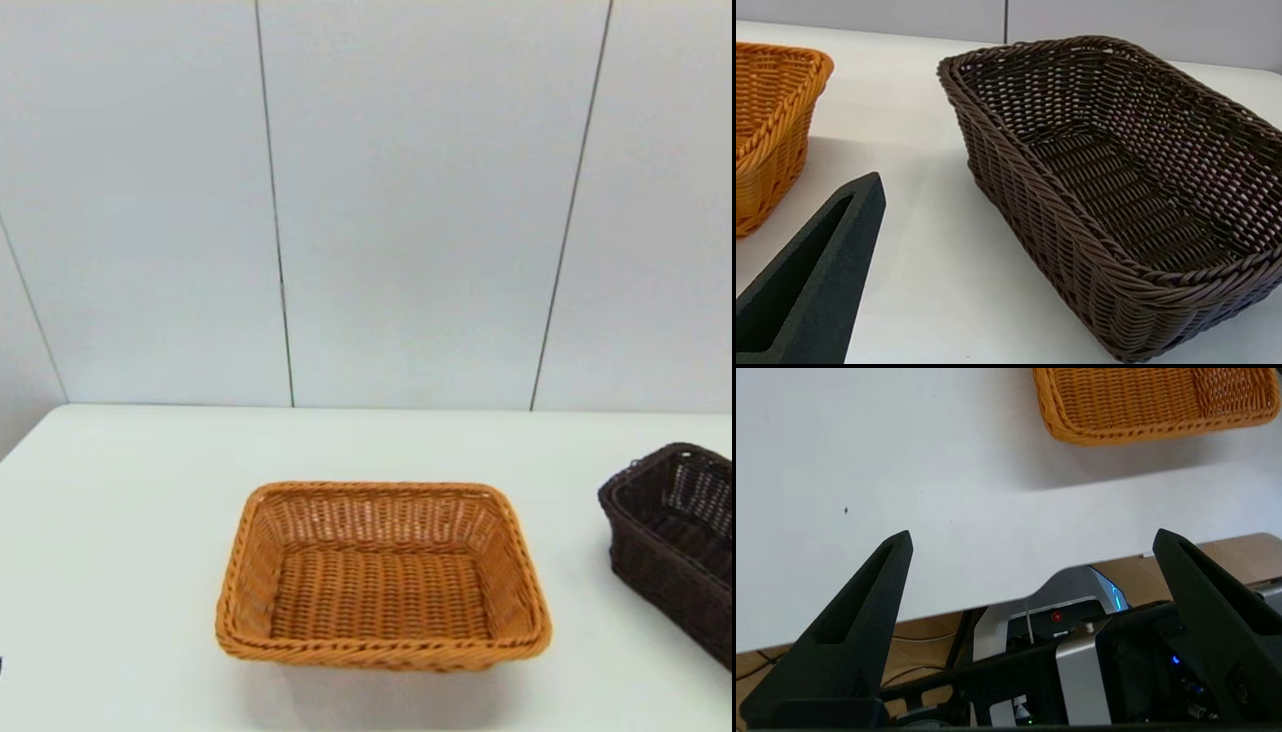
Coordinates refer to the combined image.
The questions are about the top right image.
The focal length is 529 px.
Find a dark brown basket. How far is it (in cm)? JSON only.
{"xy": [1133, 182], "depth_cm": 45.2}
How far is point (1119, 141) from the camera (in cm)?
49.5
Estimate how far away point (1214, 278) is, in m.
0.265
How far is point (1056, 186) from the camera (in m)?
0.304
